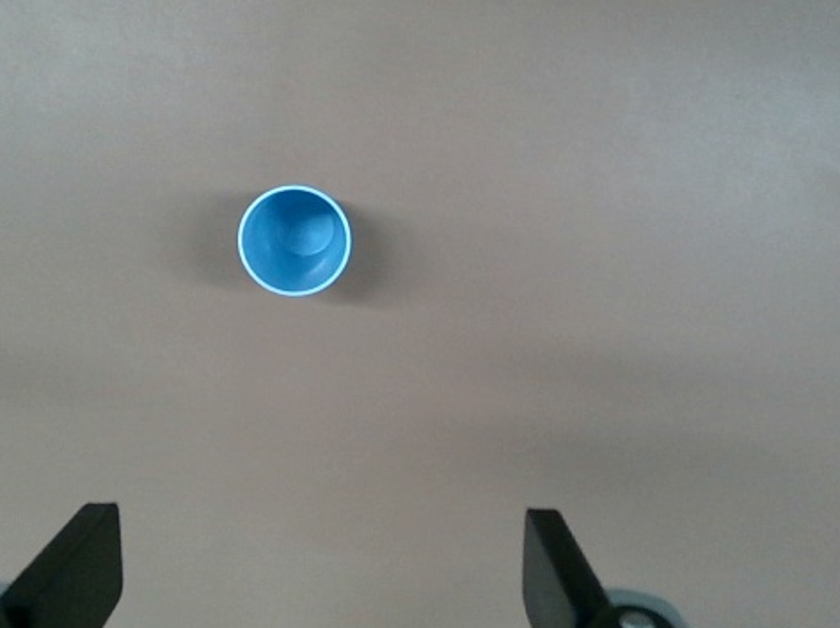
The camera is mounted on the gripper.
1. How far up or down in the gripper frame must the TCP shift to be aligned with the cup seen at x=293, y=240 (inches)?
up: 1.5 inches
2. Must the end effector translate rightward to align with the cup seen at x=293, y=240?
nope
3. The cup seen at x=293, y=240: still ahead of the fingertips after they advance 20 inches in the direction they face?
nope
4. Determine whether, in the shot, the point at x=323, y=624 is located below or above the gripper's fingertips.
below
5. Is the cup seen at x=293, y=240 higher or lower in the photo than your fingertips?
higher
